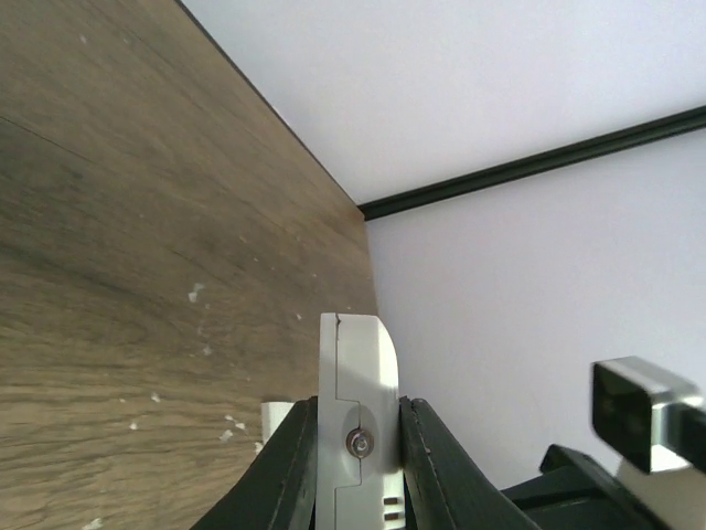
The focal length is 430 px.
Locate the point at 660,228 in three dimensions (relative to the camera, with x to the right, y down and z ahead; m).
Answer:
(0.519, -0.070, 0.733)

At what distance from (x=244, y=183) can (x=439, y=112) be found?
14.39 inches

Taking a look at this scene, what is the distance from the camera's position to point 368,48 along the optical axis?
54.0 cm

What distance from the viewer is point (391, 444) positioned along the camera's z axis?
8.2 centimetres

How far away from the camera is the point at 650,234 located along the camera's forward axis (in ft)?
2.414

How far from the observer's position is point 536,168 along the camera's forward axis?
32.57 inches

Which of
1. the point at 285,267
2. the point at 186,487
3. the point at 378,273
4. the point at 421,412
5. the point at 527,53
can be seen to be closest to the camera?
the point at 421,412

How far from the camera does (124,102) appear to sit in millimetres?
314

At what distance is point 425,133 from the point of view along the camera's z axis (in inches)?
28.27

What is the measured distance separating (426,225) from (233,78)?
0.507 metres

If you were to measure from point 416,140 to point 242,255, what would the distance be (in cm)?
43.4

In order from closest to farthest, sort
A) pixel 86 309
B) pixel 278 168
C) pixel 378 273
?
pixel 86 309 → pixel 278 168 → pixel 378 273

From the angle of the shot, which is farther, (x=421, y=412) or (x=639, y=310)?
(x=639, y=310)

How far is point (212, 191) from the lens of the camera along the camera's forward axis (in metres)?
0.394

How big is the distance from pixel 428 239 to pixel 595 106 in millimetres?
366

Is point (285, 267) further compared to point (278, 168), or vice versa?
point (278, 168)

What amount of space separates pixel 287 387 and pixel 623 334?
1.892 feet

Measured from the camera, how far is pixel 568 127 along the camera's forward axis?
2.470 ft

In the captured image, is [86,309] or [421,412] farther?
[86,309]

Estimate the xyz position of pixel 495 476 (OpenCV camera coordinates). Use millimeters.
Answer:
(228, 342, 708)

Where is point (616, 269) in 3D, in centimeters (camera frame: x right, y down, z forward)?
(44.6, 0.2, 73.8)

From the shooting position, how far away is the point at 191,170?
1.218 ft

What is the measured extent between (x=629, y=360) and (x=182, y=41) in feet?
1.459
